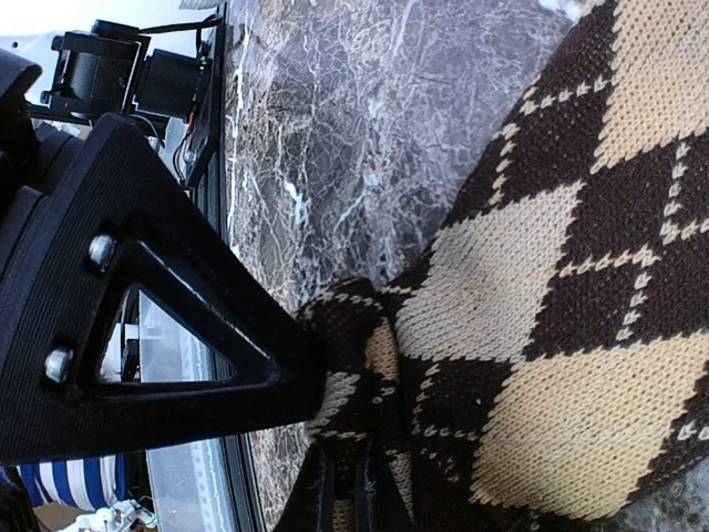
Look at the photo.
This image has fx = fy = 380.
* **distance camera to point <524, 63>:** 0.073 metres
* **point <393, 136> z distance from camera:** 0.109 metres
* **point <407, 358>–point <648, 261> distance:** 0.056 metres
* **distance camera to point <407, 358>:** 0.086 metres
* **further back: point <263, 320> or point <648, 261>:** point <263, 320>
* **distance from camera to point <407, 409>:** 0.085 metres
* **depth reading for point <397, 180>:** 0.107 metres
